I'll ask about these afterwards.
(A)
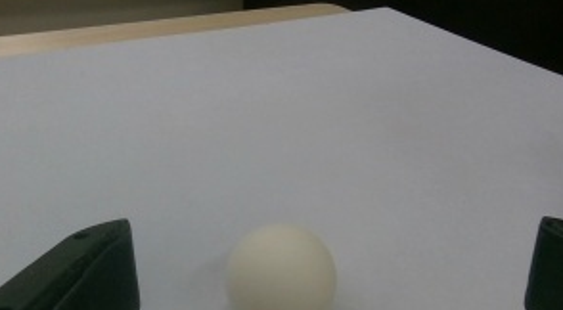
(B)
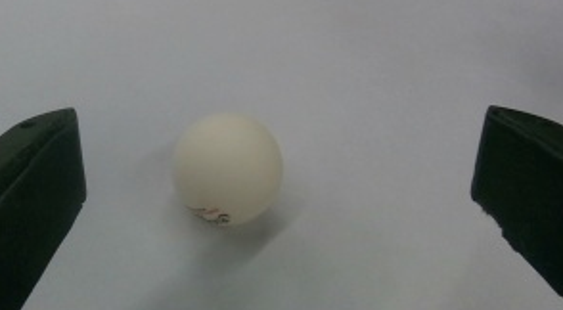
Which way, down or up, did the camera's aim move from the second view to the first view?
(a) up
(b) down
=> (a)
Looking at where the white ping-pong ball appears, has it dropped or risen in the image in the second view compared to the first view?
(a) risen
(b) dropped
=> (a)
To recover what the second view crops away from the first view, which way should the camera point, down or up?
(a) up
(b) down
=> (a)
